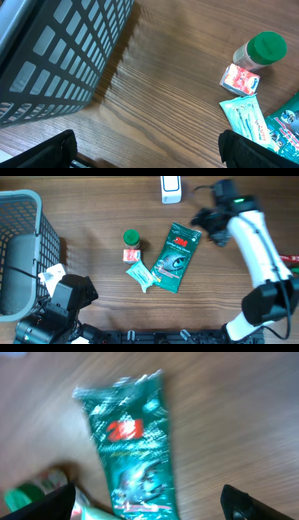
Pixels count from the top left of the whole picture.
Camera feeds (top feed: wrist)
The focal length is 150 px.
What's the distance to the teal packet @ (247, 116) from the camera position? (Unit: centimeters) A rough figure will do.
32 cm

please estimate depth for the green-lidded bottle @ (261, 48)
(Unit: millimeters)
301 mm

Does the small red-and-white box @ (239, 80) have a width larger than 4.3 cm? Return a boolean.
true

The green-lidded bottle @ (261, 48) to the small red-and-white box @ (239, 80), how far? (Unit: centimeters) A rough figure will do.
8 cm

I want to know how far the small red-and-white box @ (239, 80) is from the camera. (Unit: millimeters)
345 mm

